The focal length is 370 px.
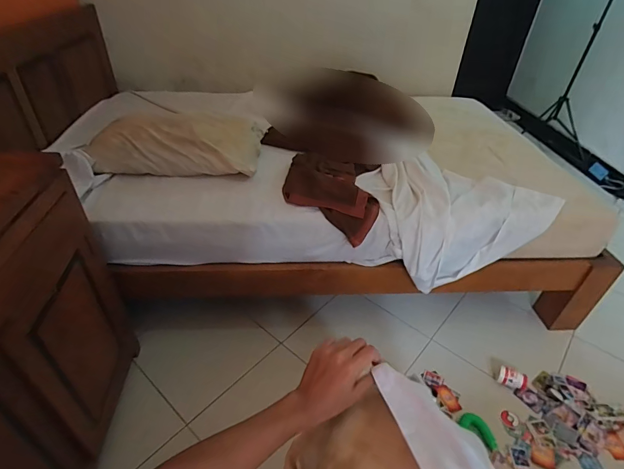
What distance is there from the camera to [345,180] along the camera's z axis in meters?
1.213

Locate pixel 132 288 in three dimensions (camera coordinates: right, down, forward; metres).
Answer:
(-0.586, 0.177, 1.192)

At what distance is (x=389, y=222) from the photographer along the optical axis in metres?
1.124

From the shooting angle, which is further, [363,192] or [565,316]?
[565,316]

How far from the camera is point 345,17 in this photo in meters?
2.133

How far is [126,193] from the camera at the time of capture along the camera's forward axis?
1143 millimetres

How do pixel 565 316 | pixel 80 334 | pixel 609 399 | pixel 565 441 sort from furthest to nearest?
pixel 565 316
pixel 609 399
pixel 565 441
pixel 80 334

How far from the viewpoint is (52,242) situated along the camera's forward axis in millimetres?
800

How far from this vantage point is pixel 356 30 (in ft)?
7.131

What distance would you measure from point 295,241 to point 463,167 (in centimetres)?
76.0

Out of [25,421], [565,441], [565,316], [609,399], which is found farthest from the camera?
[565,316]

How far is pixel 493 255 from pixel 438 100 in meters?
1.220

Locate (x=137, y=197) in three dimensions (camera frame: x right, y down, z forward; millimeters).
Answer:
(-540, -112, 1130)

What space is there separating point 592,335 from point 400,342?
835 mm

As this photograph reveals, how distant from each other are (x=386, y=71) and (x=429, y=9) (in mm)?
386

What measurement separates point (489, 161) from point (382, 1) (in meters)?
1.245

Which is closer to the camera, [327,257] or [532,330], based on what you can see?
[327,257]

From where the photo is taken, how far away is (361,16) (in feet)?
6.983

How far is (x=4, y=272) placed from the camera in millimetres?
656

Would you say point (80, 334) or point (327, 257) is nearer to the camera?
point (80, 334)

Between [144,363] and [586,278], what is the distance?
1.635 metres

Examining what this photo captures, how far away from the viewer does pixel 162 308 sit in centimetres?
129.9

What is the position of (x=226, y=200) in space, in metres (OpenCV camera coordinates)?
(-0.278, -0.110, 1.187)
